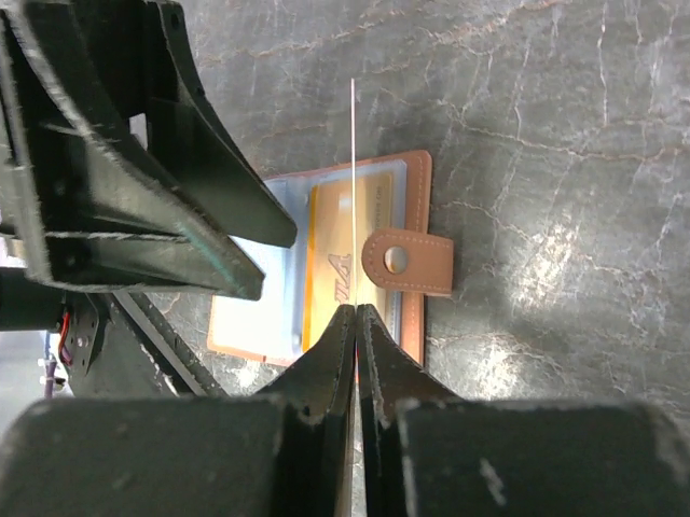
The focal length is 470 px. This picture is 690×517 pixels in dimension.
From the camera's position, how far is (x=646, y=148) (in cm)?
14.2

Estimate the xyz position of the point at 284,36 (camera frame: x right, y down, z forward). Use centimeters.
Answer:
(-3.6, -13.3, 27.9)

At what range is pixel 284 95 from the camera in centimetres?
27.4

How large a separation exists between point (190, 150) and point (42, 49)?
0.08 meters

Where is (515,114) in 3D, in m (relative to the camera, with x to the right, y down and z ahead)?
(0.065, -0.054, 0.173)

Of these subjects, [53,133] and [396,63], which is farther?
[396,63]

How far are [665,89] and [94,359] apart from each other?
46.4 centimetres

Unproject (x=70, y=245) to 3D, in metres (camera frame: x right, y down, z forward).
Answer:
(-0.104, -0.005, 0.179)

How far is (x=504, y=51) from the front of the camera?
0.588 ft

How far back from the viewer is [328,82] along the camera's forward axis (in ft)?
0.81

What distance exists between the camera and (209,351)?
309mm

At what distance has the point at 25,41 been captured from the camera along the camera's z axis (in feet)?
0.45

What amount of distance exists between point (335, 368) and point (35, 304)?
46.4cm

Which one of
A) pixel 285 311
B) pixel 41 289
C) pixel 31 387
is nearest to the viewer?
pixel 285 311

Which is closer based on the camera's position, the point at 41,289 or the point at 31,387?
the point at 41,289

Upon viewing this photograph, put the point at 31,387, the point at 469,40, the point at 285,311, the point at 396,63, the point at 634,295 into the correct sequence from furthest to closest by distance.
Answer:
the point at 31,387 > the point at 285,311 > the point at 396,63 > the point at 469,40 > the point at 634,295

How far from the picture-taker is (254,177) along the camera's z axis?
22.1cm

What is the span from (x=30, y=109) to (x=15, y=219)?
4.3 centimetres

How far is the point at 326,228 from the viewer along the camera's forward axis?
0.749ft

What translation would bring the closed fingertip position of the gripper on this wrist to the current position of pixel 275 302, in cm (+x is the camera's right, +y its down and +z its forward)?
(-4.1, 0.6, 10.0)

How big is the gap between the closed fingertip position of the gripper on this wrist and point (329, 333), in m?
0.04

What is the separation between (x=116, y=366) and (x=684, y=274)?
408mm

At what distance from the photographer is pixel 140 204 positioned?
174 millimetres

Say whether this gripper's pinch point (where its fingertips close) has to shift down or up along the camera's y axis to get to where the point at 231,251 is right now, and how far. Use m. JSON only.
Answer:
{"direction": "up", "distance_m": 0.020}

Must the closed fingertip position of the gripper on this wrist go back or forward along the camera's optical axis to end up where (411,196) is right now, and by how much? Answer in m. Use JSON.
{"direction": "forward", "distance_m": 0.050}

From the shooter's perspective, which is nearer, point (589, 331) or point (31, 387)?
point (589, 331)

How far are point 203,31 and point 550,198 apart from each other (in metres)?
0.30
